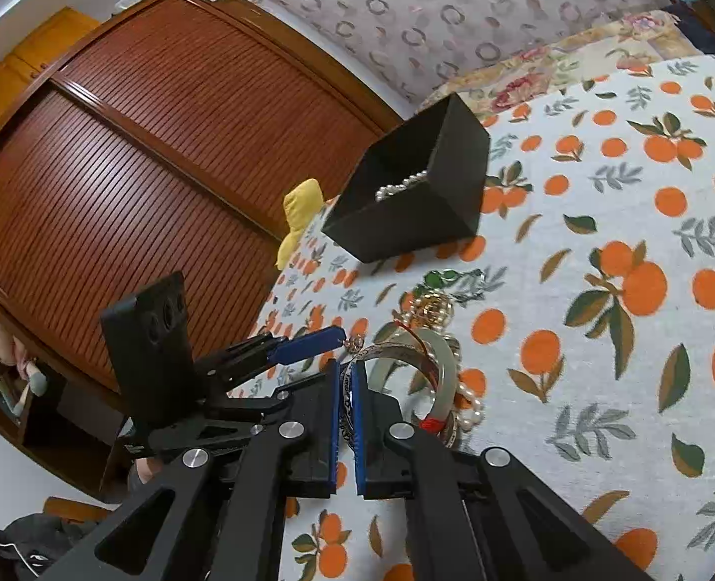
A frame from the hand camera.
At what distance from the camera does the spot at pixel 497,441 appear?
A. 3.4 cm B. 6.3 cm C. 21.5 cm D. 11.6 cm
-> D
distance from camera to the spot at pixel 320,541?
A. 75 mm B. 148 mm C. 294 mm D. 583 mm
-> B
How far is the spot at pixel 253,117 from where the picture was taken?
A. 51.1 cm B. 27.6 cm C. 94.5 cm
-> C
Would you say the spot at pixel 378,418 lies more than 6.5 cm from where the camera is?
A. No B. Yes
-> B
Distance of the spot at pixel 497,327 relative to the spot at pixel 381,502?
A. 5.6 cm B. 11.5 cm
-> B
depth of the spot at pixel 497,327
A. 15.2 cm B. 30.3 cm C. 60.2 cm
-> A
